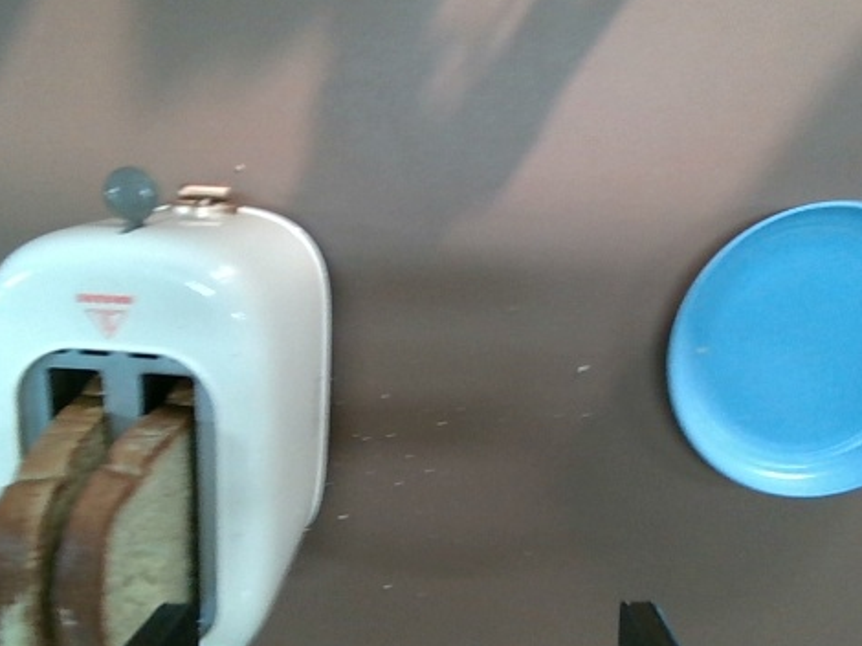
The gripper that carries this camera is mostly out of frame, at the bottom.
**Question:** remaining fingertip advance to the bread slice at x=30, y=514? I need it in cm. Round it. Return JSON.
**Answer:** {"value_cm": 10}

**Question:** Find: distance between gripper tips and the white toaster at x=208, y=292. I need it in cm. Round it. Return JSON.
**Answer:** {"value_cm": 19}

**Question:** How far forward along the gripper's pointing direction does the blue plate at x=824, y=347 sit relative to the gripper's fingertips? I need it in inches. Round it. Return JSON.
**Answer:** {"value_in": 12}

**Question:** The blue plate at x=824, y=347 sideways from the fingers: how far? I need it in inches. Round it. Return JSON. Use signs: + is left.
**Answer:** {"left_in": -10}

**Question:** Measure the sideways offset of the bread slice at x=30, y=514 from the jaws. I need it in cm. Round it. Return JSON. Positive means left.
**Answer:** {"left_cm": 15}

